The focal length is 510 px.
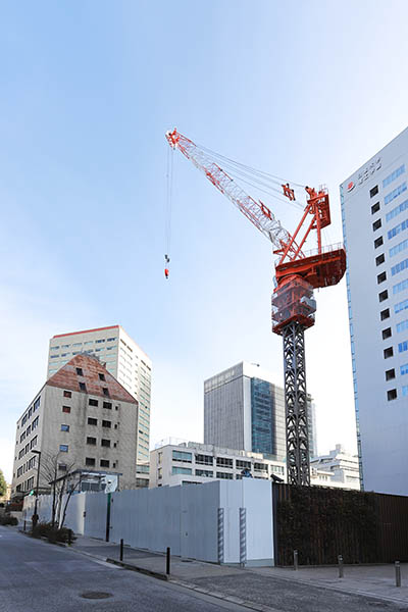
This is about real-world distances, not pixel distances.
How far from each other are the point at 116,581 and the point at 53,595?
11.5 ft

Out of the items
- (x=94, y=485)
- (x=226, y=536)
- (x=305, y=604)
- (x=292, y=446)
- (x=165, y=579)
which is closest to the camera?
(x=305, y=604)

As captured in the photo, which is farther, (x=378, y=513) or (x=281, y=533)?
(x=378, y=513)

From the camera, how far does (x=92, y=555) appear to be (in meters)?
26.1

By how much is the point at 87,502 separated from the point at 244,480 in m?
22.2

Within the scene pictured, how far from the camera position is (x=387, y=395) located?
6819 centimetres

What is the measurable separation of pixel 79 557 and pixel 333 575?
12.4 meters

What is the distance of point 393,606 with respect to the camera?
14273mm

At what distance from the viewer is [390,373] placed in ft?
225

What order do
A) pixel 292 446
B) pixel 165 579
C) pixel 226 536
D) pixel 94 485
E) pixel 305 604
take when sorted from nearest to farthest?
1. pixel 305 604
2. pixel 165 579
3. pixel 226 536
4. pixel 94 485
5. pixel 292 446

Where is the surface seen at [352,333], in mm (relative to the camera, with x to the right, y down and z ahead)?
(22279, 4058, 76625)

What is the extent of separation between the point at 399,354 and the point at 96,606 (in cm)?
6157

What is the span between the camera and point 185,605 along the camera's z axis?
43.9 feet

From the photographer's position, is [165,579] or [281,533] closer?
[165,579]

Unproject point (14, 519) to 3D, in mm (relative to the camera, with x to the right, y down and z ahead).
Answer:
(-21639, 24438, 58375)

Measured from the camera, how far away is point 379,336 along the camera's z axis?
71.2 m

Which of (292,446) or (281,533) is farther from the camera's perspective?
(292,446)

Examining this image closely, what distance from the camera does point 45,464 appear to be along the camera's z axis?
7831cm

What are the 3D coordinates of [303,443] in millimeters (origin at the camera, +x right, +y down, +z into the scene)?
(13431, 18528, 68938)

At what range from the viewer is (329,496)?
27.3m

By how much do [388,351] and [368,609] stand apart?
59.7 m

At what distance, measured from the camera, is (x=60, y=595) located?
1428 centimetres

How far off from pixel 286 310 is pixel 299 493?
47.8 m
